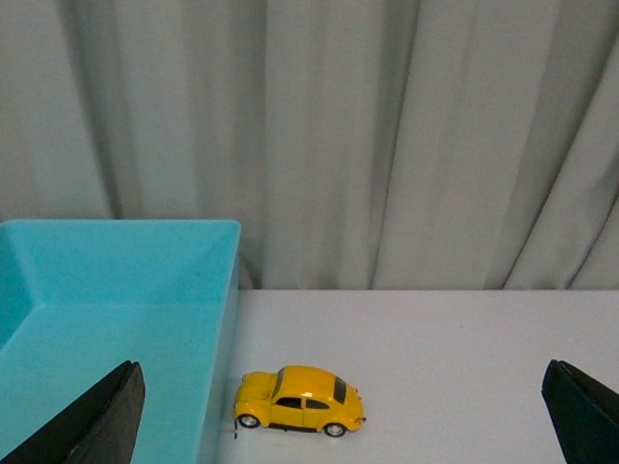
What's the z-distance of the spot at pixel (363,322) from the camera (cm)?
Estimated at 52.4 cm.
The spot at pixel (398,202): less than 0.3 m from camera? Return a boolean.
false
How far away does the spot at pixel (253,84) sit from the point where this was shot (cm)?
Depth: 45.2 cm.
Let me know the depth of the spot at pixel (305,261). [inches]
Looks like 21.8 in.
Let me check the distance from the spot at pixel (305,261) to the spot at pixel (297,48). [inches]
Around 9.0 in, point to point.
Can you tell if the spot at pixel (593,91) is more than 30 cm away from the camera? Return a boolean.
true
